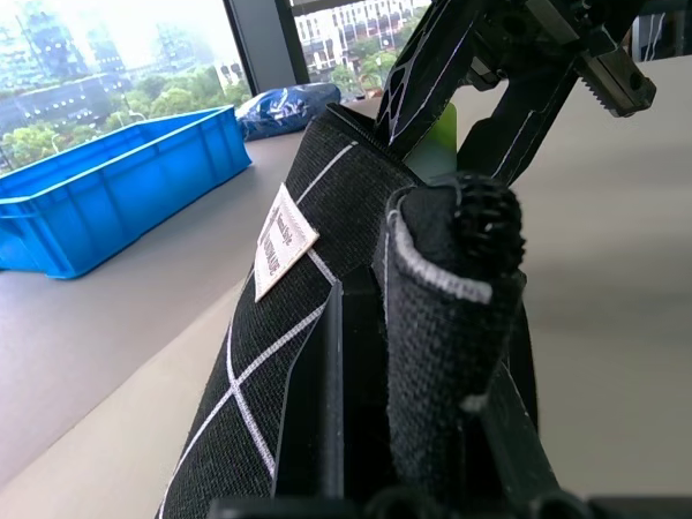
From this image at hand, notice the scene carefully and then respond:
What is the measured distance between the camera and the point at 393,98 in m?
0.14

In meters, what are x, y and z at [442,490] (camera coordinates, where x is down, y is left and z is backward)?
(0.032, -0.013, -0.062)

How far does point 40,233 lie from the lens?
0.41m

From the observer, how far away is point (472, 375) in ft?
0.20

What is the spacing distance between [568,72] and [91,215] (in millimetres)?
423

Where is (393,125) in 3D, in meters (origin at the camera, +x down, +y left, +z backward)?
(-0.039, -0.014, -0.133)

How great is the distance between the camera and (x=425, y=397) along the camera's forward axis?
2.48 inches

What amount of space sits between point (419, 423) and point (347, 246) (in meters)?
0.06

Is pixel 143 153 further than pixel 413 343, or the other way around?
pixel 143 153

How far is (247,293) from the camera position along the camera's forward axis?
0.469 feet

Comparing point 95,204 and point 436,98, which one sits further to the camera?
point 95,204

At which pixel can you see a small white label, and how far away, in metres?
[284,240], 0.136 metres

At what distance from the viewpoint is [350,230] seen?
119 mm

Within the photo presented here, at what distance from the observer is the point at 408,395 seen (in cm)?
6.4

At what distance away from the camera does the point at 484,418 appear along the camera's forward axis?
65 millimetres

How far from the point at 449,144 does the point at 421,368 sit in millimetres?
104

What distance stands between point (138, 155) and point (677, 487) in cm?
49.8

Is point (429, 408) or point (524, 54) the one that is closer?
point (429, 408)
